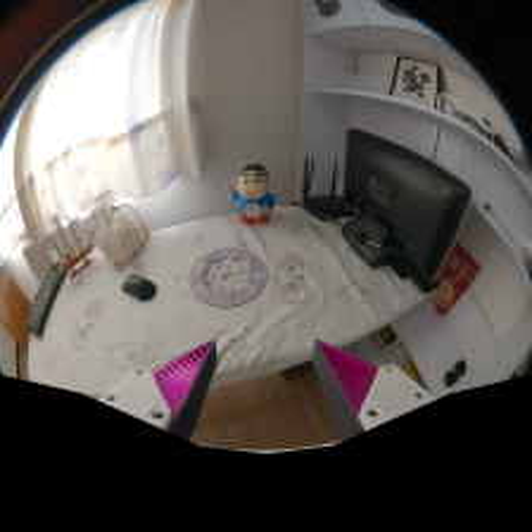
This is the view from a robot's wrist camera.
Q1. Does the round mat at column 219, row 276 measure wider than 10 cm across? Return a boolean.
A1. true

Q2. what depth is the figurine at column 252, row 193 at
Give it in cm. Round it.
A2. about 64 cm

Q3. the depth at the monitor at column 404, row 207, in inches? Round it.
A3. about 19 in

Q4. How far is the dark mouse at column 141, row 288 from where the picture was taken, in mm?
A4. about 496 mm

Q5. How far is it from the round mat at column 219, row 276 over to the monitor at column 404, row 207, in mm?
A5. about 564 mm

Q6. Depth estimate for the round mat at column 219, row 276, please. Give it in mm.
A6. about 574 mm

